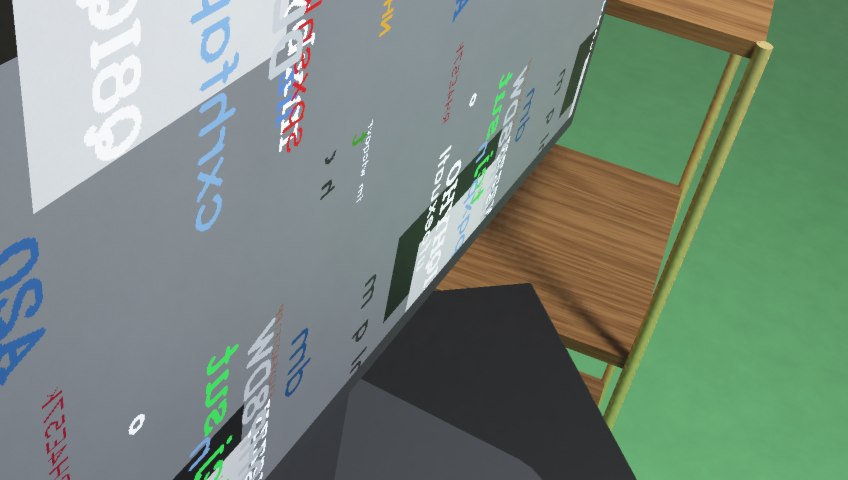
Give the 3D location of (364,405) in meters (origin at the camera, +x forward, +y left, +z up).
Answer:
(0.540, 0.031, -0.087)

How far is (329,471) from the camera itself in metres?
0.460

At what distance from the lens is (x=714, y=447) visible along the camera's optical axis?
1731 millimetres

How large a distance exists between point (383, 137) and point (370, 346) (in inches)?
4.36

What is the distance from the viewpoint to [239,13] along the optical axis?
0.690 feet

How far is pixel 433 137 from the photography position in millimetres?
361

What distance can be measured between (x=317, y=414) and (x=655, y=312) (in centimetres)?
54.5

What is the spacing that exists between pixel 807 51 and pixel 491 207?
9.127ft

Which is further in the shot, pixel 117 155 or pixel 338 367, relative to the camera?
pixel 338 367

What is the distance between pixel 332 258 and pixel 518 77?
15.1 centimetres

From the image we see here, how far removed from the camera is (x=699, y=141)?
109.8 cm

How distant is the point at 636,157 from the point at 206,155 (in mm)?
2247

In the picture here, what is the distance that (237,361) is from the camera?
0.285 metres

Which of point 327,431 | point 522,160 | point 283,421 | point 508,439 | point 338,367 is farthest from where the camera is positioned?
point 508,439

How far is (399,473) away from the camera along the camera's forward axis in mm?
510

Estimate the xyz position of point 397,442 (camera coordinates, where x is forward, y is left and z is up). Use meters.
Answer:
(0.524, 0.014, -0.103)

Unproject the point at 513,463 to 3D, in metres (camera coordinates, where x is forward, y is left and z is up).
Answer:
(0.526, -0.046, -0.114)

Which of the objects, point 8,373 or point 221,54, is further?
point 221,54

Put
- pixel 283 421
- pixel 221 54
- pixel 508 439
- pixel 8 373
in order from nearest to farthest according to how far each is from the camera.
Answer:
pixel 8 373 < pixel 221 54 < pixel 283 421 < pixel 508 439

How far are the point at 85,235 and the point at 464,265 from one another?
0.789 m

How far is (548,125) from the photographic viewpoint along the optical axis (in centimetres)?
52.6

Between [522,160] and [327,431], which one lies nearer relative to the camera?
[327,431]

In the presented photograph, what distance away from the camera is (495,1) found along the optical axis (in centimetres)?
36.1
